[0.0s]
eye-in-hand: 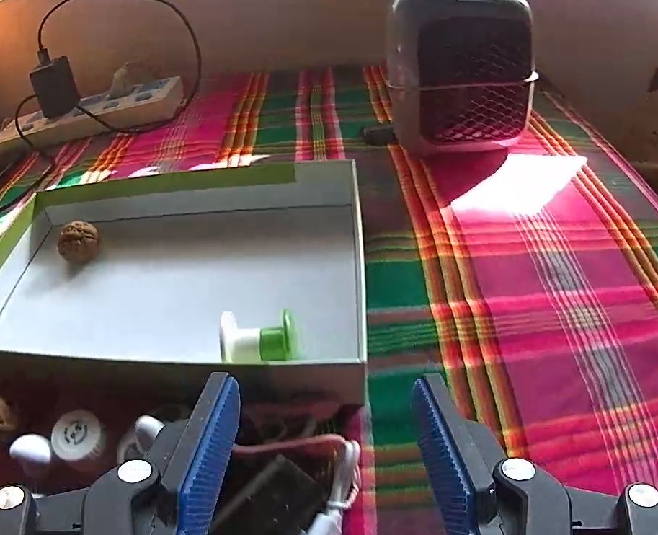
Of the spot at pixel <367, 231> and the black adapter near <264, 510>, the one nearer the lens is the black adapter near <264, 510>.
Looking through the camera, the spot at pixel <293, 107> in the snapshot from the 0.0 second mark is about 43 centimeters away.
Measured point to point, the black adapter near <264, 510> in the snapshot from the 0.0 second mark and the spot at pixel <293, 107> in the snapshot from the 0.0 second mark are 38 centimeters apart.
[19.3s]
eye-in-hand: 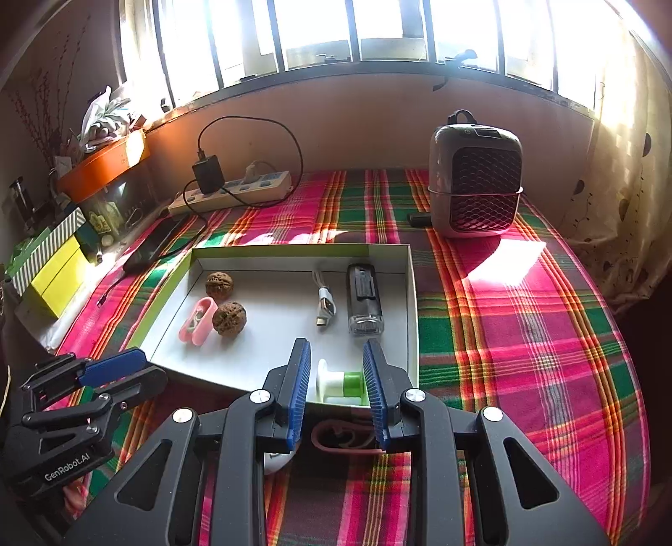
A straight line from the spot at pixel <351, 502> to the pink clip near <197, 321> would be 20 centimeters long.
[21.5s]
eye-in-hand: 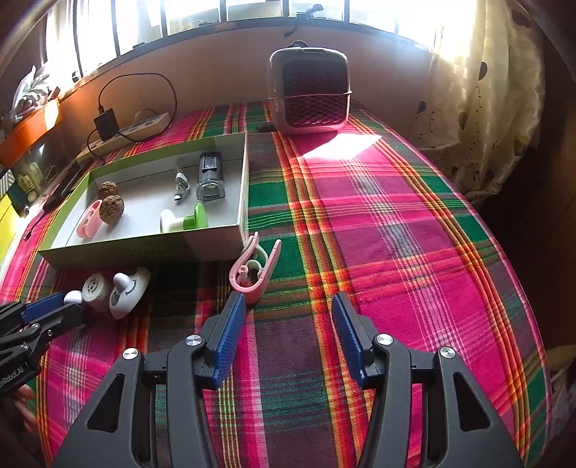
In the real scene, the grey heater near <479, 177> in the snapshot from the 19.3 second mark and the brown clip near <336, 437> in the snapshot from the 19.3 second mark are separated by 26 centimeters, point to point.
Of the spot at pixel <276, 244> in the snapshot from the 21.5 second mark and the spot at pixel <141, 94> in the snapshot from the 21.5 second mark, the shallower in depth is the spot at pixel <276, 244> in the snapshot from the 21.5 second mark.
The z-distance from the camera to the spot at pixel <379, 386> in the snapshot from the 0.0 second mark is 20 centimeters.
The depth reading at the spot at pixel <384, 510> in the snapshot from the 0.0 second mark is 15 centimeters.
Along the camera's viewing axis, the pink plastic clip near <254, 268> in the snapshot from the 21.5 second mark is 14 centimeters out.
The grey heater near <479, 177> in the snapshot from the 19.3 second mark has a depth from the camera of 22 centimeters.
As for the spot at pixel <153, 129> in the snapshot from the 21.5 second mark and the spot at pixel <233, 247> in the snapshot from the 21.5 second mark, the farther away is the spot at pixel <153, 129> in the snapshot from the 21.5 second mark.
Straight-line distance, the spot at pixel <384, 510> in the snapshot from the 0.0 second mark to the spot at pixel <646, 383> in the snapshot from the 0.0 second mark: 15 centimeters.
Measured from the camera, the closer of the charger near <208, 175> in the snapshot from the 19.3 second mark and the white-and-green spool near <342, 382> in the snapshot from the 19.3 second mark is the white-and-green spool.
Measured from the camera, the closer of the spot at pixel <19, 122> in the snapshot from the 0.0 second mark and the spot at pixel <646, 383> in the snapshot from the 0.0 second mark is the spot at pixel <646, 383> in the snapshot from the 0.0 second mark.
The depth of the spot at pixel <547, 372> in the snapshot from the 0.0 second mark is 19 centimeters.
